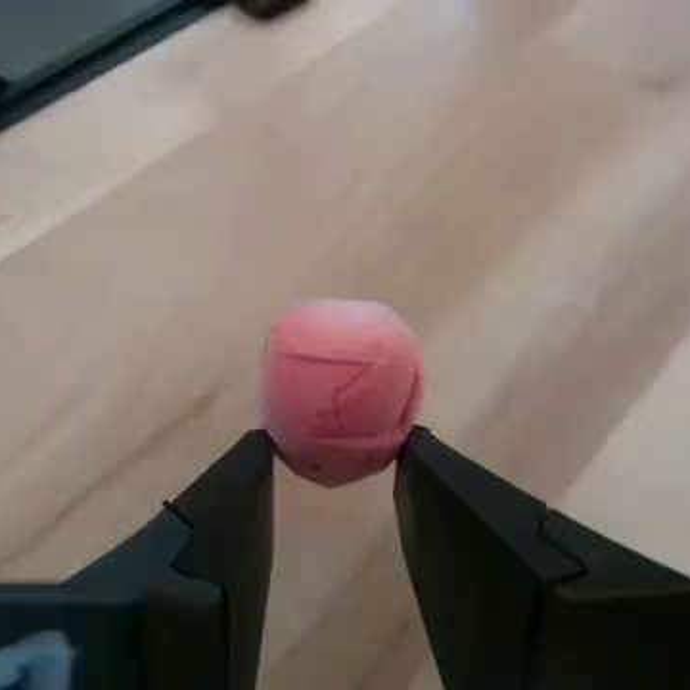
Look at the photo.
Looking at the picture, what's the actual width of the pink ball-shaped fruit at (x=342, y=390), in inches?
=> about 1.0 in
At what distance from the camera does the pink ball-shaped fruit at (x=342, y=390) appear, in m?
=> about 0.093 m
